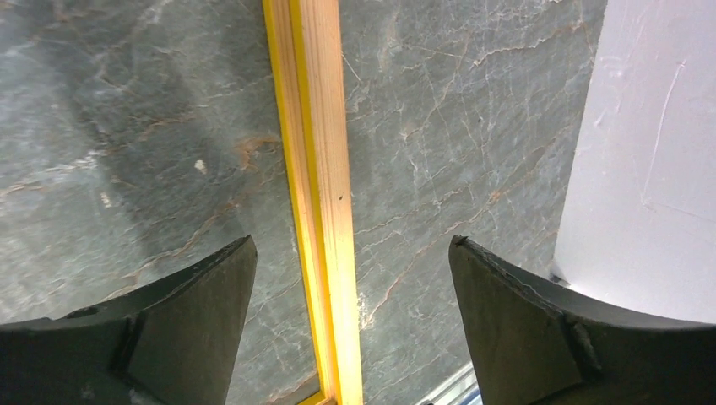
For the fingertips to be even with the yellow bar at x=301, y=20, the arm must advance 5cm.
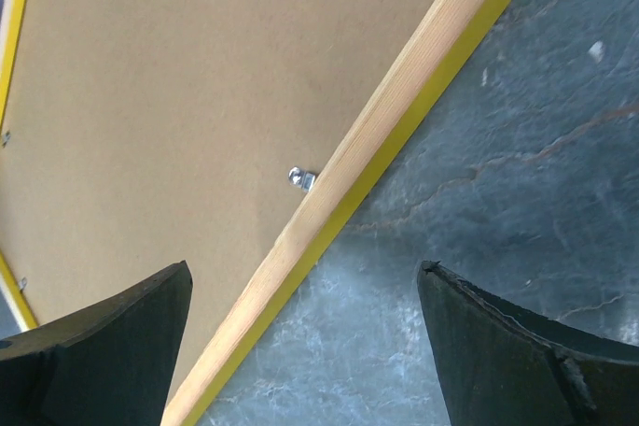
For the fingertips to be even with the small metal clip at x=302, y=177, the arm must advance 6cm.
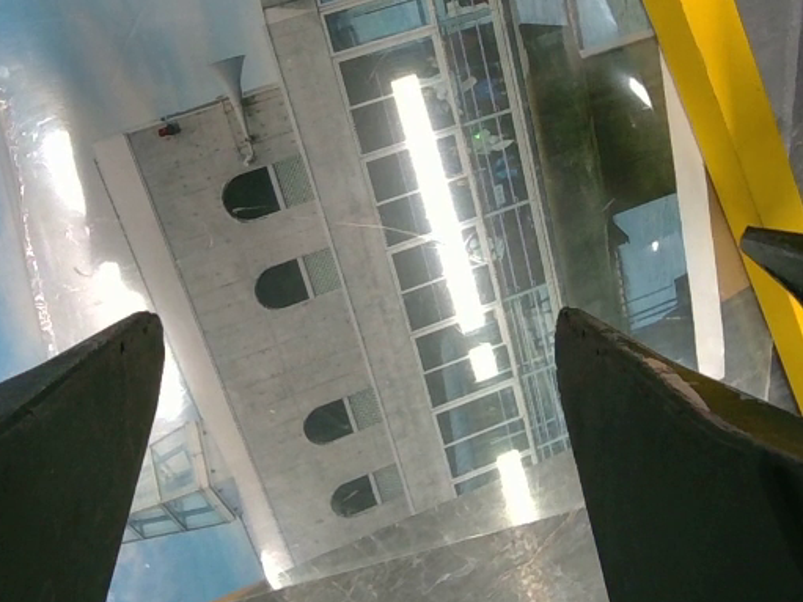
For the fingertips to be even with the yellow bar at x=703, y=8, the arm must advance 13cm.
